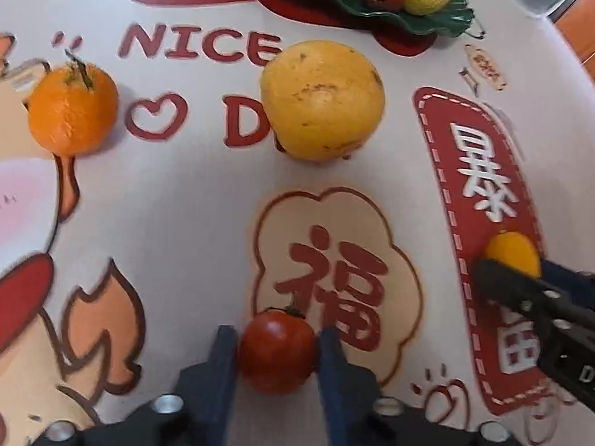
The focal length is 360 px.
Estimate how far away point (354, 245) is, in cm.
15.6
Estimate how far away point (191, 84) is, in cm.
16.2
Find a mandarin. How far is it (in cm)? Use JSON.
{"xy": [74, 110], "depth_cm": 11.2}
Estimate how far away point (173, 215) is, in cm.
13.9
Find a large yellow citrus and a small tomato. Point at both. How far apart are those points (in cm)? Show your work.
Large yellow citrus: pixel (323, 99), depth ≈ 12.0 cm
Small tomato: pixel (277, 350), depth ≈ 10.9 cm
Difference across the image ≈ 8.7 cm
Depth difference = 12.0 − 10.9 = 1.1 cm
Distance = √(difference across the image² + depth difference²) = √(8.7² + 1.1²) = 8.8 cm
